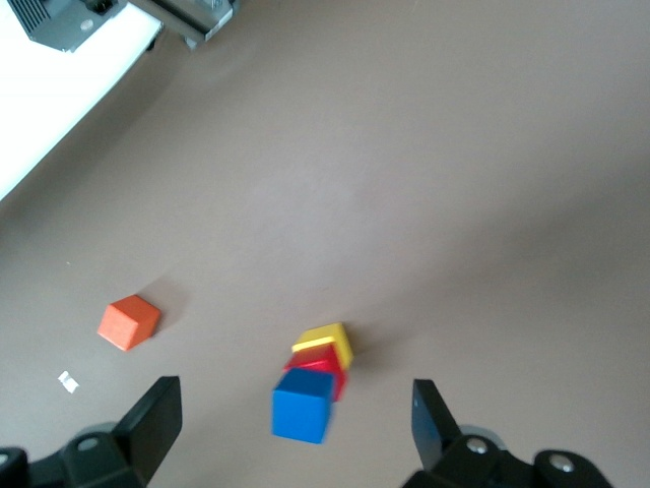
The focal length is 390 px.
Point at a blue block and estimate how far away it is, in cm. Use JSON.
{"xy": [303, 395], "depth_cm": 36.6}
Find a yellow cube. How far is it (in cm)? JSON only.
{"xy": [332, 332], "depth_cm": 46.7}
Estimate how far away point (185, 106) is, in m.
0.494
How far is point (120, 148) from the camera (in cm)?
52.5
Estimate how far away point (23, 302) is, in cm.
61.1
